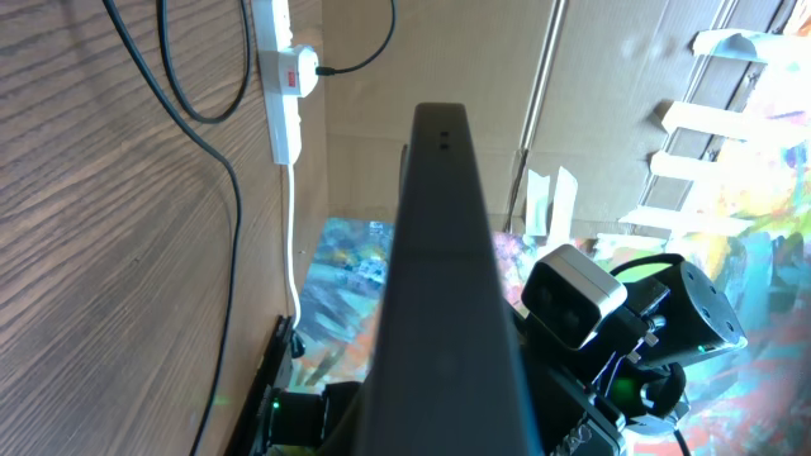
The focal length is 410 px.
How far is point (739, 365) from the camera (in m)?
1.287
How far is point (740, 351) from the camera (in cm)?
125.0
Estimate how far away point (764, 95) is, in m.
0.830
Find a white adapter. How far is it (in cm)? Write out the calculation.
Position in the image: (288, 63)
Edge pixels: (262, 83), (316, 76)
Apparent size = sqrt((316 - 262)**2 + (83 - 76)**2) = 54 px
Actual size ~ 6.3 cm
Depth = focal length * actual size / apparent size = 410 * 6.3 / 54 = 47.8 cm
